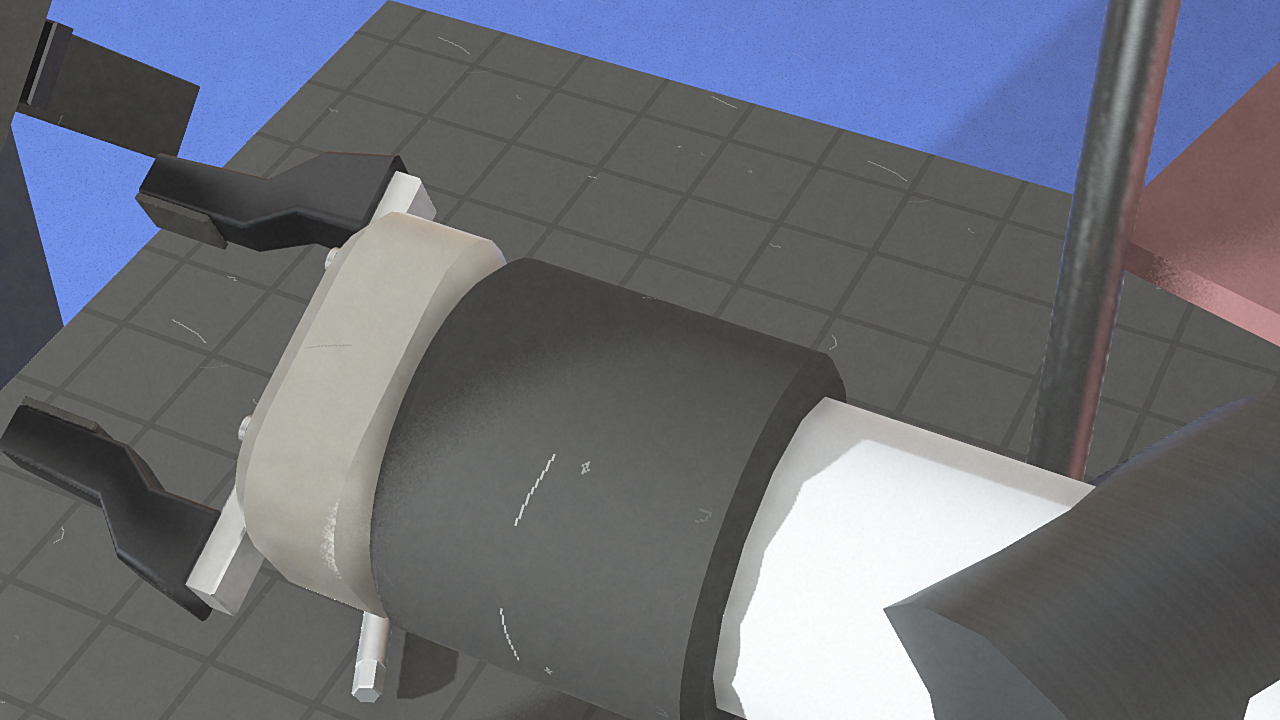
### What is the depth value of the point at (585, 711)? (in cm) Round it.
65 cm

### From this vantage point, how far off is the point at (891, 205)? (in cm) Round it.
82 cm

### Which one is less deep in the scene, the point at (387, 638) or the point at (1134, 622)?
the point at (1134, 622)

### Give me the depth of the point at (958, 510). (in cm) Round it.
34 cm

### Depth reading at the point at (622, 373)? (in cm) Round it.
35 cm

